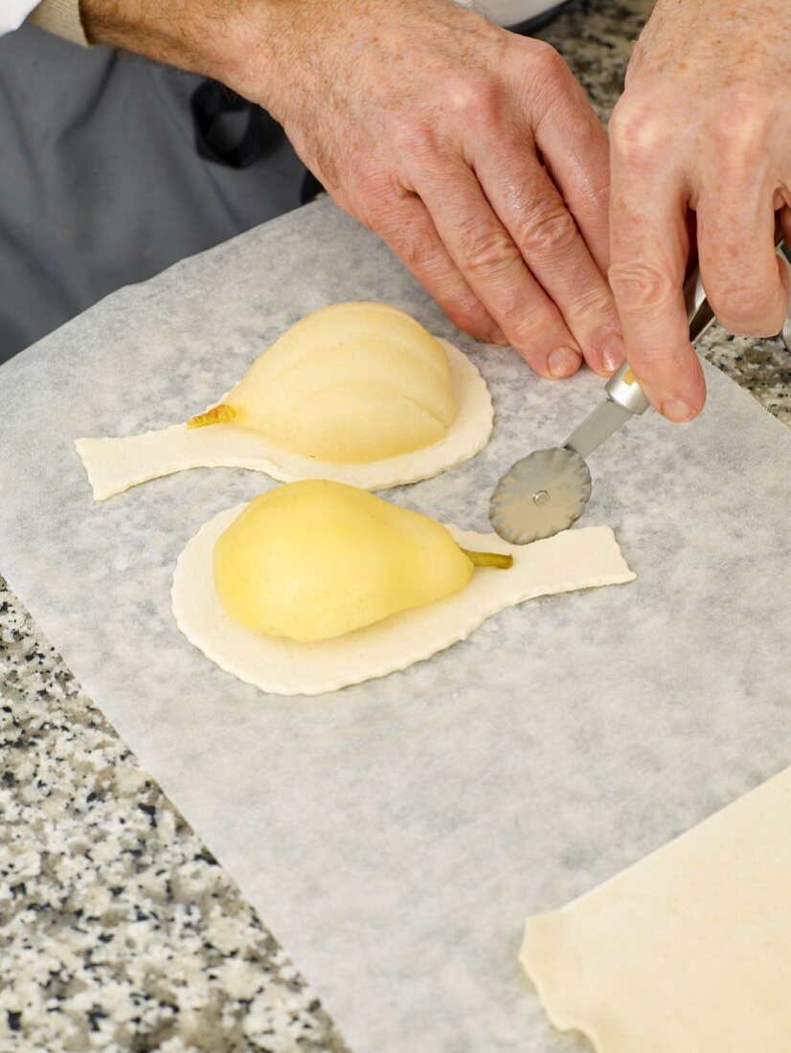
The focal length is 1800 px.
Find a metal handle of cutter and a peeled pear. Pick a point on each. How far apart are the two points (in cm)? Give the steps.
Metal handle of cutter: at (697, 327), depth ≈ 58.0 cm
Peeled pear: at (333, 561), depth ≈ 56.5 cm
Gap in the image plane ≈ 13.9 cm
Depth gap = 58.0 − 56.5 = 1.5 cm
Straight-line distance = √(gap in the image plane² + depth gap²) = √(13.9² + 1.5²) = 14.0 cm
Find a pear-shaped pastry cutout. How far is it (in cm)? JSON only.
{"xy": [359, 585], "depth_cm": 56.6}
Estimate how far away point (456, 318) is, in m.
0.70
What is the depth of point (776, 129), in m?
0.53
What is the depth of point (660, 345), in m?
0.56
